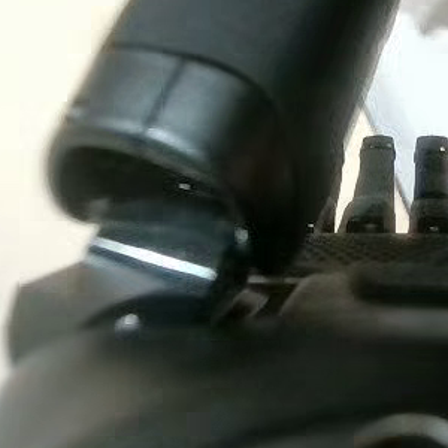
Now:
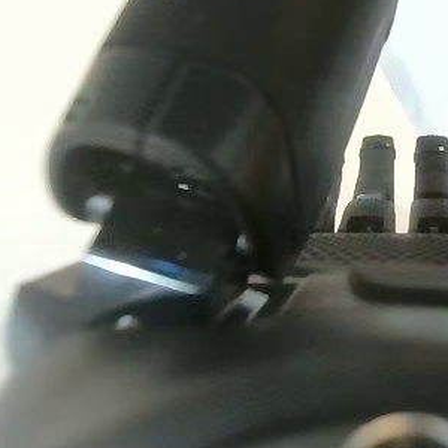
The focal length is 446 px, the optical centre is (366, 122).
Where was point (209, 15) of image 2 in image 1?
on the gripper
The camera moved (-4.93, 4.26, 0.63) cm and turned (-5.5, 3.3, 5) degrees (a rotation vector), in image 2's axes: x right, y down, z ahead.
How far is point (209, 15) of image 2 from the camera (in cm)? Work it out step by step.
Same point in image 1: it moves with the camera, so can't triangulate
Depth ≈ 5.2 cm
